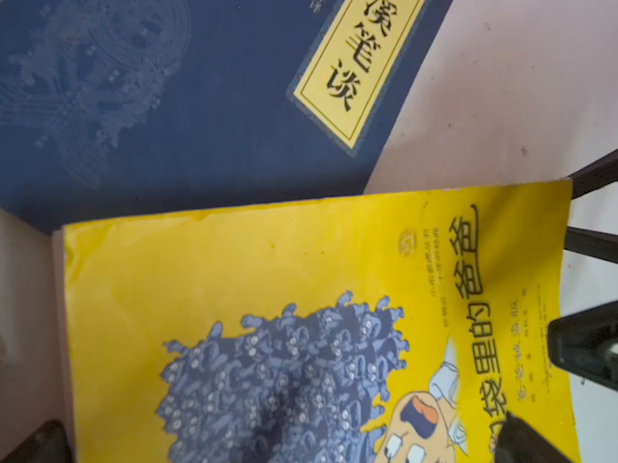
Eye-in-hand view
(1) relative to the navy book near <171, 50>, is the yellow title label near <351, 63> left or right in the picture? Answer in JSON.
Solution: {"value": "right"}
(2) On screen, must the yellow book near <308, 349> move down or up to reach the yellow title label? Answer in JSON.
Solution: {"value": "up"}
(3) Going by the photo, to move the yellow book near <308, 349> to where the navy book near <171, 50> is, would you go right or left? Answer in JSON.
Solution: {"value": "left"}
